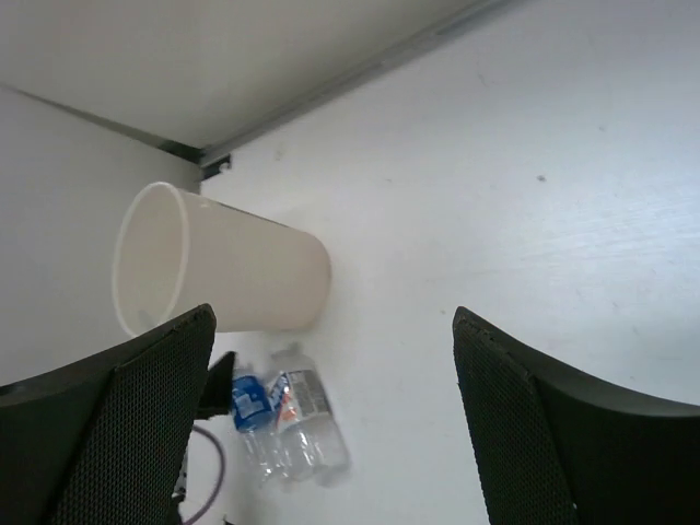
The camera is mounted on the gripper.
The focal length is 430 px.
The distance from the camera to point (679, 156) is 0.387 m.
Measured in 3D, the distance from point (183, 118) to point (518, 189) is 0.669 m.
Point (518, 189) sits 0.480 m from the camera.
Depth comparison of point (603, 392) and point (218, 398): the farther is point (218, 398).
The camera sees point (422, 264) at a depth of 0.550 m.
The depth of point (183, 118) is 0.844 m.
